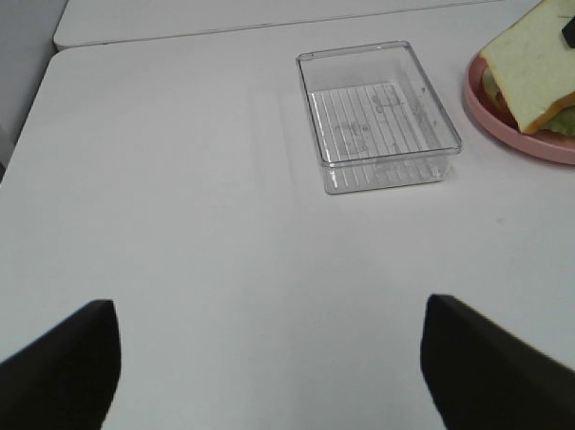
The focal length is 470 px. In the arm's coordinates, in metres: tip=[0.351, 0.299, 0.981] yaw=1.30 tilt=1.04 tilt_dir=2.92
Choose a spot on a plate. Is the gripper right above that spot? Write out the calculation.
Plate: at (550, 146)
Spot straight below the gripper: below the image
Offset right in the image ~ 0.264 m
Offset up in the image ~ 0.286 m
Image right, in the arm's axes = (cos(yaw), sin(yaw)) = (cos(1.30), sin(1.30)) = (0.267, 0.964)
Image up, in the arm's axes = (-sin(yaw), cos(yaw)) = (-0.964, 0.267)
Move = offset right * image right + offset up * image up = 0.264 * (0.267, 0.964) + 0.286 * (-0.964, 0.267) = (-0.205, 0.331) m
Goal = tip + move = (0.351, 0.299) + (-0.205, 0.331) = (0.146, 0.630) m
Distance to move = sqrt((-0.205)**2 + 0.331**2) = 0.389 m
Lined up (within 0.02 m)? 0.389 >= 0.02, so no
